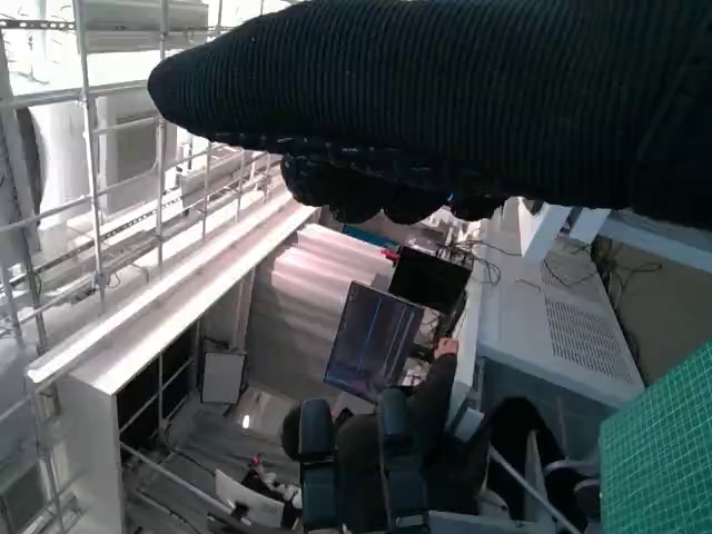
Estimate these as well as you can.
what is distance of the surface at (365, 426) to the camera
1.43 m
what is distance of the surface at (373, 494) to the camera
1.36 m
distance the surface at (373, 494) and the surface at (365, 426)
0.20 m
